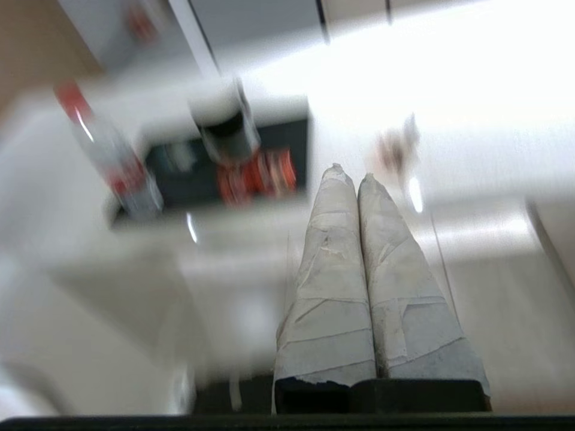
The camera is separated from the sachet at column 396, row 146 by 648mm.
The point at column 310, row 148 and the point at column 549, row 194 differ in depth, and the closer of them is the point at column 549, row 194.
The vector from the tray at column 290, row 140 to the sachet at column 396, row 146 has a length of 202mm.
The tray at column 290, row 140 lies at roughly 739mm from the camera.
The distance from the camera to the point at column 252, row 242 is 592mm.
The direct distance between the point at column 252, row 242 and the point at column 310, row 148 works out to 221mm.
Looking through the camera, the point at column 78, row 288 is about 692mm away.
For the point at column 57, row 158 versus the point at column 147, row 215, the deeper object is the point at column 57, row 158.
